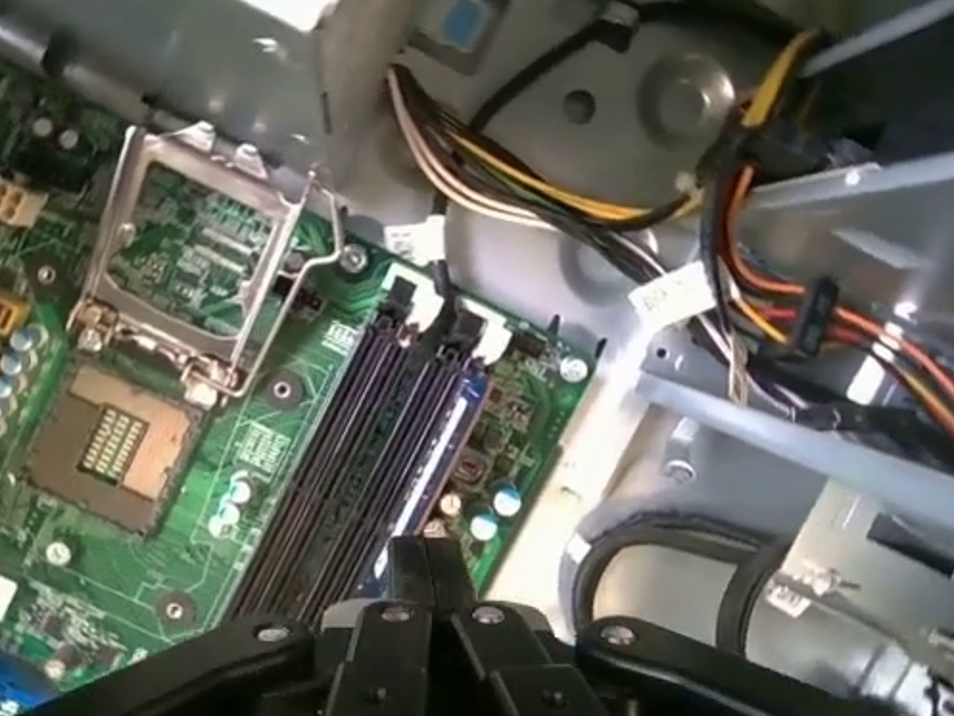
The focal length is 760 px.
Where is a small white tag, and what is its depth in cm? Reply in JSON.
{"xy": [419, 240], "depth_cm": 22.2}
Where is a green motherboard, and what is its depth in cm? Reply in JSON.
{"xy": [27, 488], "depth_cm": 22.3}
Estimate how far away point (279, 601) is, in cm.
22.4
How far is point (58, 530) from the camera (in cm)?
22.4
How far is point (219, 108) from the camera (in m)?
0.160
